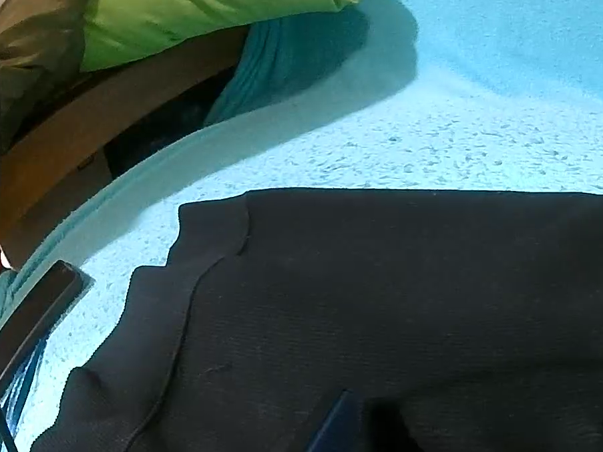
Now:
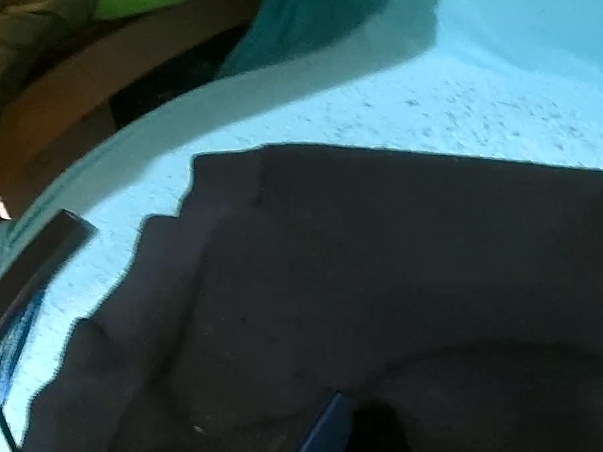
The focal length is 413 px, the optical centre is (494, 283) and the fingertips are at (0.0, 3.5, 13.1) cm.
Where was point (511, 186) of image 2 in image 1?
[491, 215]
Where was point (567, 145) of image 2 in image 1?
[549, 170]
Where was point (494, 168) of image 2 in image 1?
[474, 199]
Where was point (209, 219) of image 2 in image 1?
[197, 267]
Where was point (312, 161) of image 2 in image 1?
[297, 204]
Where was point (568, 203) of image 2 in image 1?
[550, 227]
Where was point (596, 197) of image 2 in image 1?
[578, 220]
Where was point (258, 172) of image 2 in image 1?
[244, 219]
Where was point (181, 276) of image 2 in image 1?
[171, 323]
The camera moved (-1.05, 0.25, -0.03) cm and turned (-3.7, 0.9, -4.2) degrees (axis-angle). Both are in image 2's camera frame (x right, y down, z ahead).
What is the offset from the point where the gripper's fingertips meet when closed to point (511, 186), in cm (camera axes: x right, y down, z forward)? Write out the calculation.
Match in image 1: (491, 215)
Lens distortion: small
Corrected for the turn = (491, 215) rotated by (3.7, -0.9, 4.2) degrees = (490, 187)
Shift in x = 490 - 511 = -21 px
Pixels from centre = 490 - 494 = -4 px
Depth = (focal length * move right - pixels from centre * move ahead) / shift = (413 * (-1.05) - (-4) * (-0.03)) / (-21) = (-433.65 - 0.12) / (-21) = -433.77 / (-21) = 20.7 cm
Right of the camera = (x - centre x) * depth / focal length = (511 - 494) * 20.7 / 413 = 0.9 cm
Down from the camera = (y - centre y) * depth / focal length = (186 - 283) * 20.7 / 413 = -4.9 cm
From the fingertips = (right, down, depth) - fingertips = (0.9, -4.9, 20.7) - (0.0, 3.5, 13.1) = (0.9, -8.4, 7.6) cm
Would the fingertips close on that exact spot? no
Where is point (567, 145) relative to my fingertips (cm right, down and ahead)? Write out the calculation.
Match in image 1: (549, 170)
Lens distortion: too large to triangulate
Estimated depth ≈ 28.4 cm
Right of the camera ≈ 5.3 cm
Down from the camera ≈ -10.0 cm
From the fingertips = (right, down, depth) - fingertips = (5.3, -10.0, 28.4) - (0.0, 3.5, 13.1) = (5.3, -13.5, 15.3) cm
Would the fingertips close on that exact spot? no
